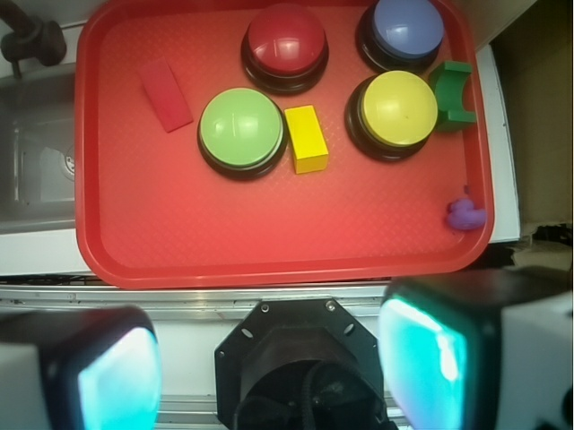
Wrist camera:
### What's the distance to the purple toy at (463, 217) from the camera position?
It's roughly 27.4 centimeters from the lens.

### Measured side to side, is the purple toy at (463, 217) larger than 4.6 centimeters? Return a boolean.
false

